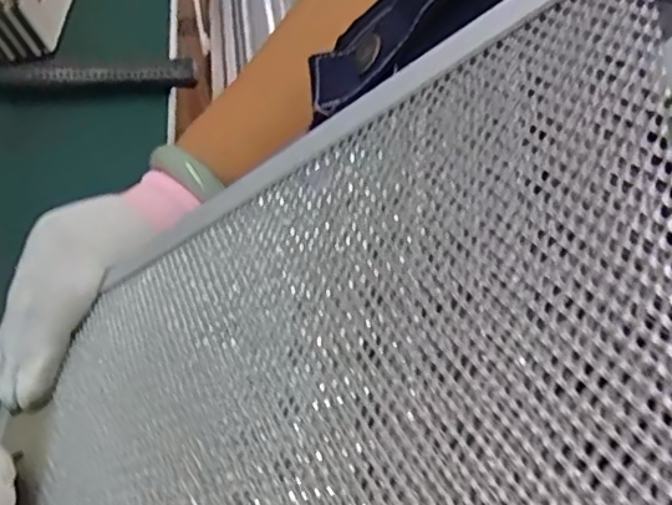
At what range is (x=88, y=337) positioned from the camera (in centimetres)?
33.2

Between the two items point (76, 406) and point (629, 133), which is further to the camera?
point (76, 406)

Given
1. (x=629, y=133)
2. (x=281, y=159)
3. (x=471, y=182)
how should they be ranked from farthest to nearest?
(x=281, y=159), (x=471, y=182), (x=629, y=133)

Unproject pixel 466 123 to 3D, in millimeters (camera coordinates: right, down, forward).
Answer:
(35, -35, 199)

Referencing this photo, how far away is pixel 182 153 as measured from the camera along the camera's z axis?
384 mm

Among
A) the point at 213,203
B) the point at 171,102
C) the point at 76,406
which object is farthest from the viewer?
the point at 171,102

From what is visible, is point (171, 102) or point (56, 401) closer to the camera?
point (56, 401)

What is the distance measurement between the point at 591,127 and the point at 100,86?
396mm

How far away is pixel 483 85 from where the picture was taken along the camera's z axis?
19.7cm

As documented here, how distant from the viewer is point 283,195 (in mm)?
253

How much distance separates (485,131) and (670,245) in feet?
0.223

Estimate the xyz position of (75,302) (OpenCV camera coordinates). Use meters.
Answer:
(-0.122, 0.024, 0.329)

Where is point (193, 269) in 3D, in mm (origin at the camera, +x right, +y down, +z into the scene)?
(-59, 7, 293)

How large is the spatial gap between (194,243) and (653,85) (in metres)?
0.186

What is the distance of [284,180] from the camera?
0.253 m

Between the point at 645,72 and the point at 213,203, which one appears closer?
the point at 645,72

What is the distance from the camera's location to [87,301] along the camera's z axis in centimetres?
33.1

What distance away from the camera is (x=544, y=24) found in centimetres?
18.9

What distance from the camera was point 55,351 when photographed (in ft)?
1.077

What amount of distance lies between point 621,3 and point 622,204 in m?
0.054

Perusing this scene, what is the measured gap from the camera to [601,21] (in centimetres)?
17.4

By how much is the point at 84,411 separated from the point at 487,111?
0.229 meters
